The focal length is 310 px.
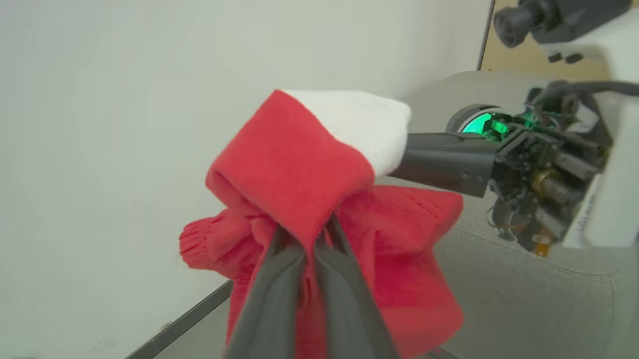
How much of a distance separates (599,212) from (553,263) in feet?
1.088

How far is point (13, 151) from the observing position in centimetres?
33.6

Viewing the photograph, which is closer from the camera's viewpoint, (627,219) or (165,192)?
(627,219)

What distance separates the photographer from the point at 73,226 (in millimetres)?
415

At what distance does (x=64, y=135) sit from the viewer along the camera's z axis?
371 millimetres

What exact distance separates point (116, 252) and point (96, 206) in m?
0.089

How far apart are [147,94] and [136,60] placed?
0.049 m

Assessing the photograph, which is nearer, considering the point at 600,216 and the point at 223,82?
the point at 600,216

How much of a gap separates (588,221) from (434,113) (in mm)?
639

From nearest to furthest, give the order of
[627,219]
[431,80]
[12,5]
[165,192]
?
[627,219] < [12,5] < [165,192] < [431,80]

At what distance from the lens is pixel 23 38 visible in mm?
308

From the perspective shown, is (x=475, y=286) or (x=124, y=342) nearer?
(x=475, y=286)

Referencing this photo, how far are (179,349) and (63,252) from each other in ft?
1.038

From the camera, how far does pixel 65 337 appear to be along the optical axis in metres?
0.456

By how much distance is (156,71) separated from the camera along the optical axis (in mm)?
433

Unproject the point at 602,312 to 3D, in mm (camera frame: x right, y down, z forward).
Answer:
(332, 157, 355)

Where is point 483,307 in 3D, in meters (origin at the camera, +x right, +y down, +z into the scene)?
(0.222, 0.174, 0.420)

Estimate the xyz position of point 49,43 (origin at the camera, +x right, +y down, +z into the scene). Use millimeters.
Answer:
(-312, -157, 328)

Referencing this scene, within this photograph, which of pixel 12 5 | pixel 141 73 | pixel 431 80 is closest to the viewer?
pixel 12 5

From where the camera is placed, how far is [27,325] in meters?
0.406

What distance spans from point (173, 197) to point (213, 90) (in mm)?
196

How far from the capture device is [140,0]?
1.258 feet

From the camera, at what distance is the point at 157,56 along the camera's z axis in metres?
0.425
